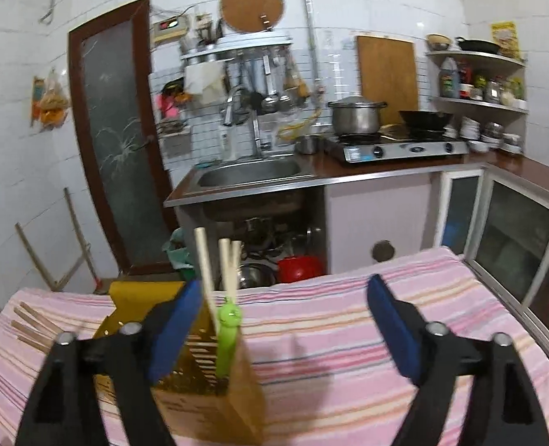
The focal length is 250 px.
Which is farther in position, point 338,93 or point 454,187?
point 338,93

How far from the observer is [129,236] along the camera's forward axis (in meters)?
1.613

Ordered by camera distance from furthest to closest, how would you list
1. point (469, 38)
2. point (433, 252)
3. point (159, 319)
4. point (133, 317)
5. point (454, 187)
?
point (469, 38) > point (454, 187) > point (433, 252) > point (133, 317) > point (159, 319)

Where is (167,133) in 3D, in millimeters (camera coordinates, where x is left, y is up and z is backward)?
(553, 452, -1168)

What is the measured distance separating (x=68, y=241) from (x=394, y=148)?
6.800 ft

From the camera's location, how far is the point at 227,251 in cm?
19.4

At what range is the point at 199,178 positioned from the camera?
111.9 cm

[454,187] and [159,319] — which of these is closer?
[159,319]

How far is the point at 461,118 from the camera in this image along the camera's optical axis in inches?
52.19

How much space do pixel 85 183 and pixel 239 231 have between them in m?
1.158

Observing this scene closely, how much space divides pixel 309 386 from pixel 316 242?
0.981m

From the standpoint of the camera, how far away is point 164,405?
150 mm

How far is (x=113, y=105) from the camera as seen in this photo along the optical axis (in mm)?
1208

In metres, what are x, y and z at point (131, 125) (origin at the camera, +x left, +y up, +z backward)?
(0.872, 0.574, -1.284)

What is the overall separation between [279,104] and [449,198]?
0.993 meters

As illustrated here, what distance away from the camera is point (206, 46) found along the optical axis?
41.88 inches

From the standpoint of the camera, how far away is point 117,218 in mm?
1545

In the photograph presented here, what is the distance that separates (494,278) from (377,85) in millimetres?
1326

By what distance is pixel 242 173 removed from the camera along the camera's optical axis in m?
1.100

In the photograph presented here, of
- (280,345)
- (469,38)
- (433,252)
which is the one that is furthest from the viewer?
(469,38)

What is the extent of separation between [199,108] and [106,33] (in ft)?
2.902

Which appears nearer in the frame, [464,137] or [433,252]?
[433,252]

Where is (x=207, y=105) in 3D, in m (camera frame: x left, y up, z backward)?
(0.375, 0.640, -1.258)
